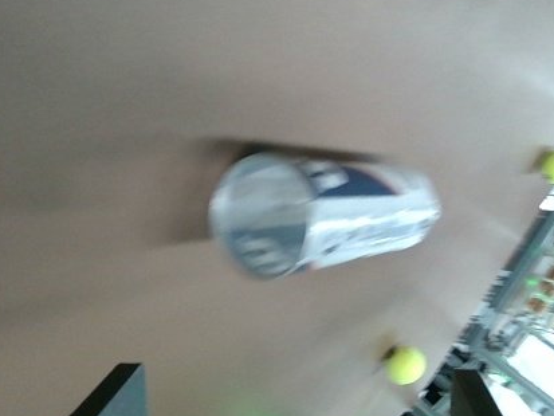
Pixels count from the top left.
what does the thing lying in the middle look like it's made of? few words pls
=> Clear plastic, by the look of it
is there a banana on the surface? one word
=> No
Determine whether the spot at (348,275) or the spot at (337,54) is closer to the camera.
=> the spot at (337,54)
What margin of depth does the spot at (141,191) have over the spot at (87,28) (cm)?
=> 7.1 centimeters
Camera-to-can at (321,214) range (cm)?
=> 30.0 centimeters
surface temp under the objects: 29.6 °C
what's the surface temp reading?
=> The surface is at 29.6 °C.
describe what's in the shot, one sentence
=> A blurry see-through cylinder with a blue and white label lies on a plain greyish-beige surface, with yellow-green balls off to the right and gripper tips at the bottom edge.
